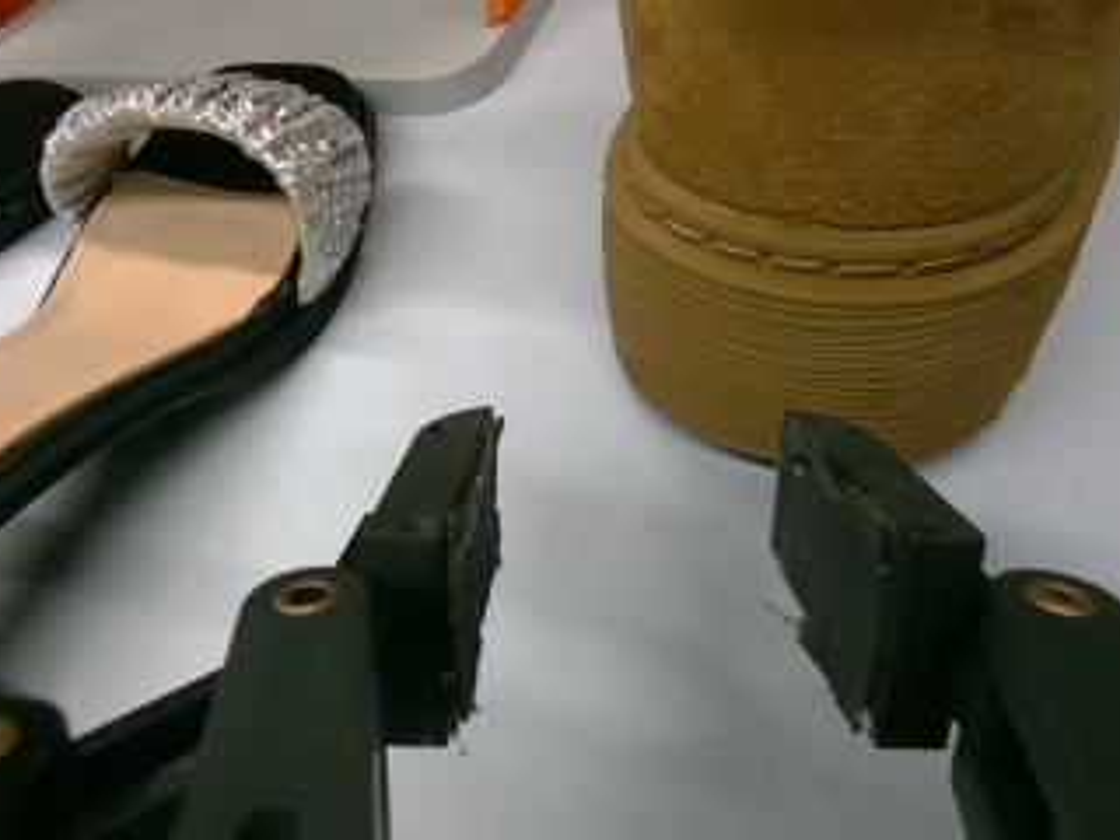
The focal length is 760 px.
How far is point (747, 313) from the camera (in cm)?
12.0
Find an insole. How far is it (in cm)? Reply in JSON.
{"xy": [183, 250], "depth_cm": 19.3}
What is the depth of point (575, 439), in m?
0.159
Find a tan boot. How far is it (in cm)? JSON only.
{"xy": [866, 145], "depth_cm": 10.1}
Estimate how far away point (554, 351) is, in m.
0.174
